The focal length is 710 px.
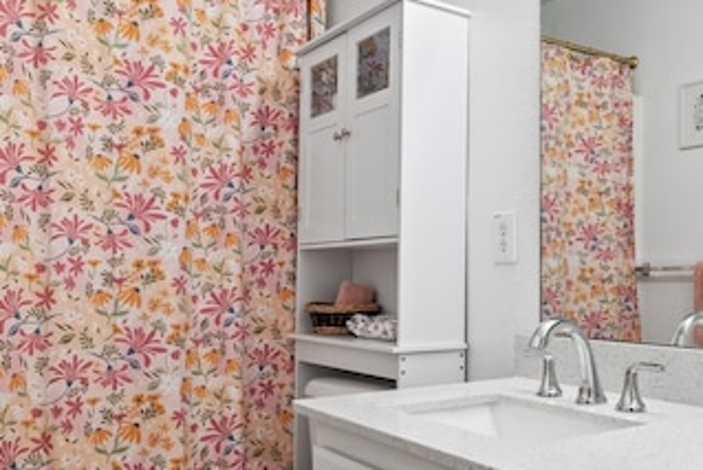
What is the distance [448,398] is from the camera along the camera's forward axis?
1.42m

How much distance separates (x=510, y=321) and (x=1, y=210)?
1.39m

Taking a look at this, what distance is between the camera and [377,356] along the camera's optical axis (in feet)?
6.14

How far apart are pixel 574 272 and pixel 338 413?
65 centimetres

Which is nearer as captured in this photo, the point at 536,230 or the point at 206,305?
the point at 536,230

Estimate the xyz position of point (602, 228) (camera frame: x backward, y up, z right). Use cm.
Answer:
(-149, 2, 55)

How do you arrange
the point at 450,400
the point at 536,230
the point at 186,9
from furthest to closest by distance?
the point at 186,9
the point at 536,230
the point at 450,400

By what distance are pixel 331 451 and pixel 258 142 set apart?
51.9 inches

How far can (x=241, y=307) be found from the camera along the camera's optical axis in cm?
233

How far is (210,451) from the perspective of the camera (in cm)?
225

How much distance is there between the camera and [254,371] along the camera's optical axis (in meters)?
2.35

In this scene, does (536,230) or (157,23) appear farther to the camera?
(157,23)

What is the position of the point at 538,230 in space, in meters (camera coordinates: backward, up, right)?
(-1.65, 0.01, 0.45)

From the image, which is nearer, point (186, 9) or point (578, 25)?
point (578, 25)

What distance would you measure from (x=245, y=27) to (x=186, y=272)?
807mm

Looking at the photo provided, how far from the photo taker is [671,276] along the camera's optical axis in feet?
4.34

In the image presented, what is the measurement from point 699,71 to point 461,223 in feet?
2.40

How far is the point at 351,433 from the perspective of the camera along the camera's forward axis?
126cm

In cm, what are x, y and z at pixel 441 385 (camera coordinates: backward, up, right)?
(-170, -37, 22)

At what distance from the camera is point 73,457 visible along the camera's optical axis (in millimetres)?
2100

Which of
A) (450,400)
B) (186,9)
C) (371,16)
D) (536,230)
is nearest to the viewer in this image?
(450,400)

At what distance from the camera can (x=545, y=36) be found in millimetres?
1645

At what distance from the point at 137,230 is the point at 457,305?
0.99m
